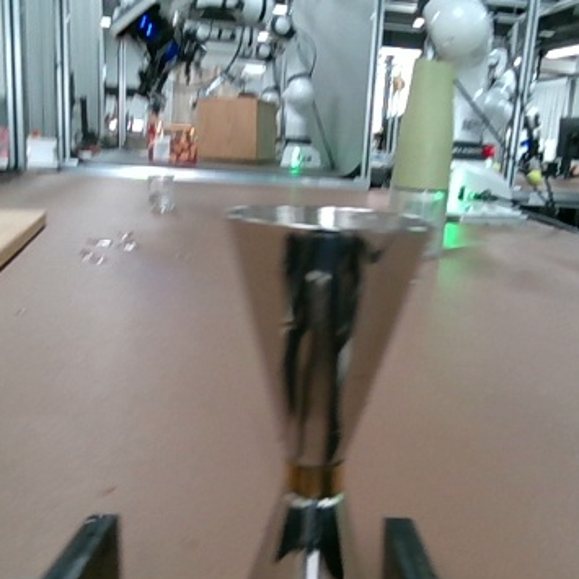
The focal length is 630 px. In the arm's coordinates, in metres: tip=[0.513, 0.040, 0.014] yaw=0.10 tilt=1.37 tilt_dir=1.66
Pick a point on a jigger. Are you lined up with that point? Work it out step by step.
Jigger: at (327, 271)
Going straight down, the gripper lands at: (251, 542)
Gap right in the image ~ 0.014 m
Gap up in the image ~ -0.015 m (as if seen from straight overhead; perspective puts the point's pixel above the landing spot)
Image right, in the arm's axes = (cos(yaw), sin(yaw)) = (cos(0.10), sin(0.10)) = (0.995, 0.100)
Image up, in the arm's axes = (-sin(yaw), cos(yaw)) = (-0.100, 0.995)
Move = gap right * image right + gap up * image up = 0.014 * (0.995, 0.100) + (-0.015) * (-0.100, 0.995) = (0.015, -0.014) m
New position = tip + move = (0.513, 0.040) + (0.015, -0.014) = (0.528, 0.026) m
Distance to move = sqrt(0.015**2 + (-0.014)**2) = 0.021 m
Lined up (within 0.02 m)? 0.021 >= 0.02, so no
